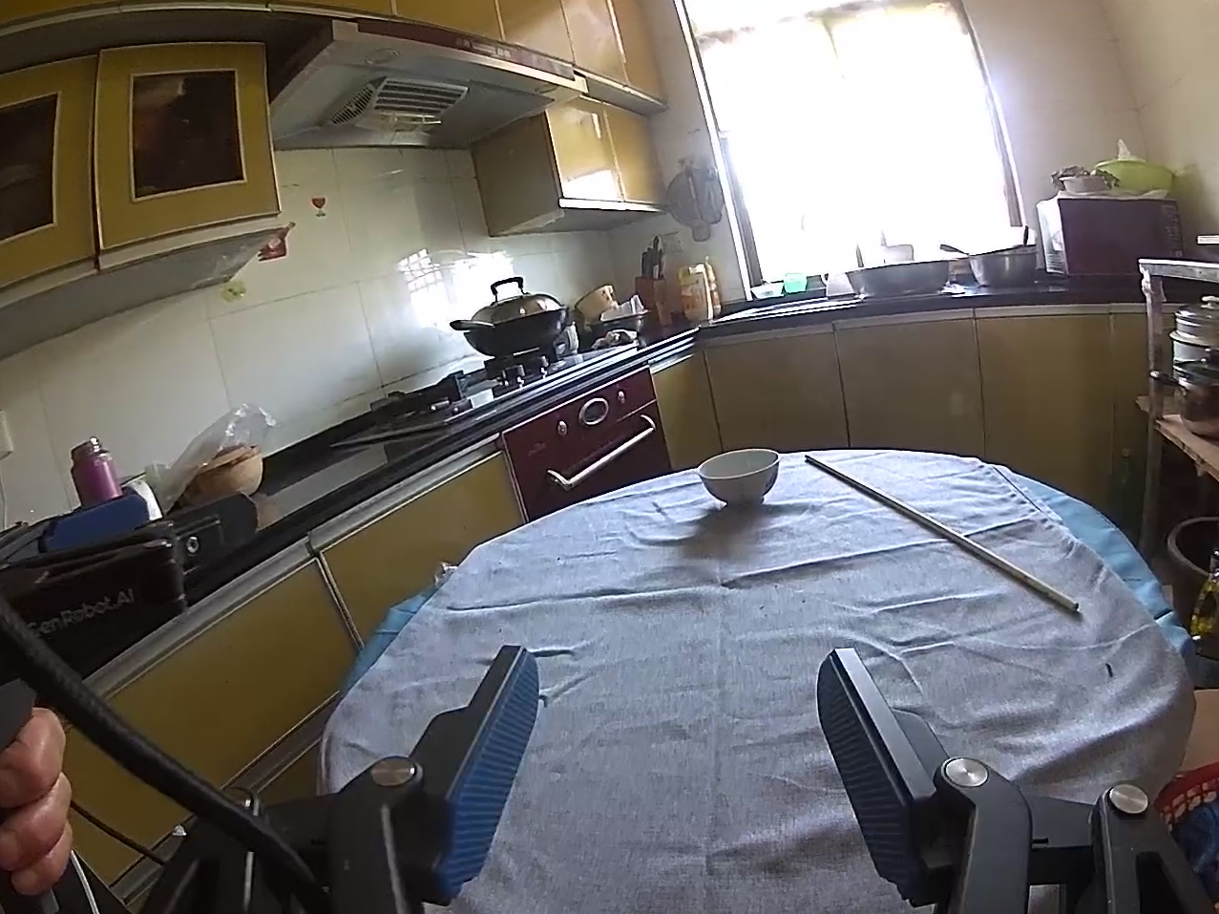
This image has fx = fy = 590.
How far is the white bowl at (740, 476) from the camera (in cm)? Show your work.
Physical size ≈ 10.3 cm
Edges: (700, 480), (777, 474)
Size in the image = √((777 − 700)² + (480 − 474)²) = 77 px
Depth = focal length × physical size / size in the image = 590 × 10.3 / 77 = 78.9 cm
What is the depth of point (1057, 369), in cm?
135.8
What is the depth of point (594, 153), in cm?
174.9
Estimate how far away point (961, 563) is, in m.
0.54
